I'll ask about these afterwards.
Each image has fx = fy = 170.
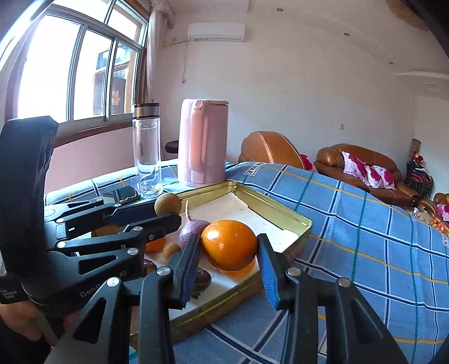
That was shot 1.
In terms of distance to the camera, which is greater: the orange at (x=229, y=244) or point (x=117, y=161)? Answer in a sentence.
The farther one is point (x=117, y=161).
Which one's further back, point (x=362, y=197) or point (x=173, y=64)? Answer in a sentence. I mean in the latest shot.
Point (x=173, y=64) is further away.
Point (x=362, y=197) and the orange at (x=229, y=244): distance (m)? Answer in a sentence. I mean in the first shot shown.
That's roughly 0.39 m.
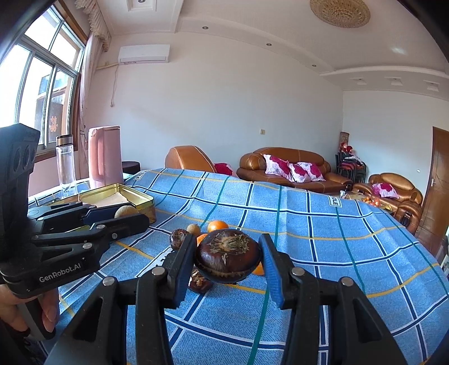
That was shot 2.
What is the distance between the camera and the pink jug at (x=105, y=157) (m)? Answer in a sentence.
I'd estimate 0.45 m.
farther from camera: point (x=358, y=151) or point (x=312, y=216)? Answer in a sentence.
I'd go with point (x=358, y=151).
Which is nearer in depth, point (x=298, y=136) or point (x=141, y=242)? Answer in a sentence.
The nearer one is point (x=141, y=242).
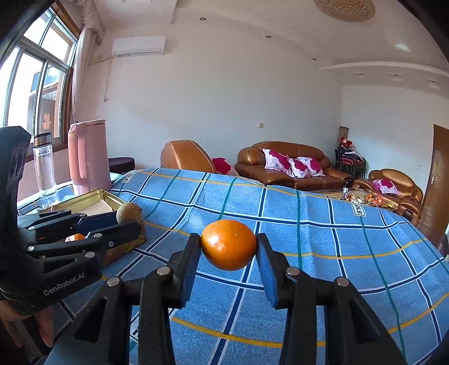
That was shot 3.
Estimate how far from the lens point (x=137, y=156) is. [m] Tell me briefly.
Roughly 2.25 m.
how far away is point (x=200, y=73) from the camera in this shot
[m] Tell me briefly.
About 2.13 m from the camera.
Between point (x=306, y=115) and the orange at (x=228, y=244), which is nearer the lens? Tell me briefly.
Going with the orange at (x=228, y=244).
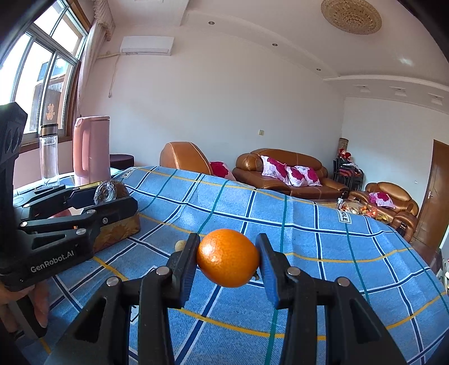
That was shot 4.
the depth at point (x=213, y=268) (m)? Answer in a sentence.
The camera is 0.09 m from point (x=213, y=268).
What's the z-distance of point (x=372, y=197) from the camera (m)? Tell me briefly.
Looks like 2.27 m.
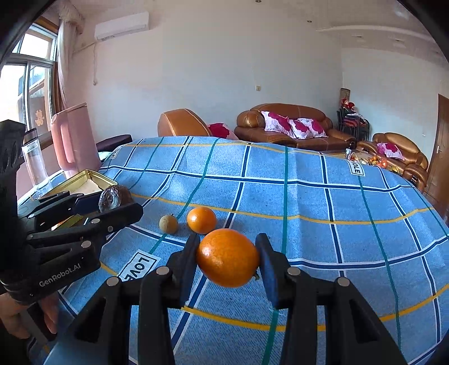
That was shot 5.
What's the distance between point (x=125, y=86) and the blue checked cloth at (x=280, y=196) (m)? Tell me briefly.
Best guess: 2.56 m.
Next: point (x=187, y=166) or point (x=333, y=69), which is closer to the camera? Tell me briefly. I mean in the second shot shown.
Point (x=187, y=166), by the look of it.
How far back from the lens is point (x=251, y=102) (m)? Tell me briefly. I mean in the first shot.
Maybe 2.28 m.
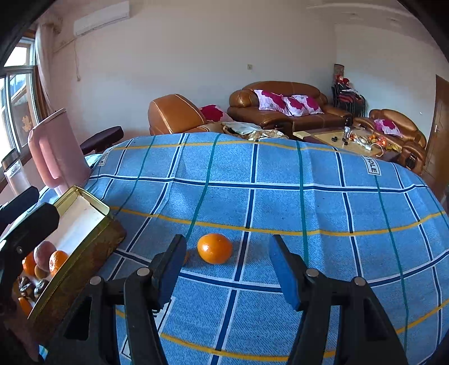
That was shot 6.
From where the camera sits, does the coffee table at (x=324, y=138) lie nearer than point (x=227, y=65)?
Yes
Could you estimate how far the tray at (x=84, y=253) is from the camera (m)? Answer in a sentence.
It's roughly 0.16 m from the lens.
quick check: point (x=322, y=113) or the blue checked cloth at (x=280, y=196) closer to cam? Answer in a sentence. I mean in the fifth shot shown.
It's the blue checked cloth at (x=280, y=196).
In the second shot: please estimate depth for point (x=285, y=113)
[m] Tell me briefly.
2.94 m from the camera.
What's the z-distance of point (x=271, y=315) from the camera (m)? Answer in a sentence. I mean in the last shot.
I'd say 0.14 m.
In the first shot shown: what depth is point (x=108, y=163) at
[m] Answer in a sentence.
It's roughly 1.33 m from the lens.
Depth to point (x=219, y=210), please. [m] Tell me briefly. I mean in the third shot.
Approximately 0.36 m.
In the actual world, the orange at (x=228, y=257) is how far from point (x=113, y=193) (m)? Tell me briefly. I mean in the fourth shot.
0.12 m or so.
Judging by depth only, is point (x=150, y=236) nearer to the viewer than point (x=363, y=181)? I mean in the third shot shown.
Yes
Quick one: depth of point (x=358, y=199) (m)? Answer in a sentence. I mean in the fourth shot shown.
The depth is 2.44 m.
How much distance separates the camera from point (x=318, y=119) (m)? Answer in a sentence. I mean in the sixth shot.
It's about 2.11 m away.
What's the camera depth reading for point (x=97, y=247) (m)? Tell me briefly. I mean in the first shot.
0.08 m from the camera.
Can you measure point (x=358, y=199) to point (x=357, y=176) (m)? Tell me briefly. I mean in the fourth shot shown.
About 0.88 m.
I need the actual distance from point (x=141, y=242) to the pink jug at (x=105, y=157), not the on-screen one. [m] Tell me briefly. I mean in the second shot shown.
Estimated: 0.36 m.
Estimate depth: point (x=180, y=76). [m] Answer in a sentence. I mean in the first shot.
I'd say 2.14 m.
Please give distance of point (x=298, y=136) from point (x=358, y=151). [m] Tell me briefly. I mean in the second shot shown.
Around 1.75 m.
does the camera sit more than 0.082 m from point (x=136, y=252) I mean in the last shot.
Yes
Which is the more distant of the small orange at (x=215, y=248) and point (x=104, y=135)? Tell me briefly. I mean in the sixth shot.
point (x=104, y=135)
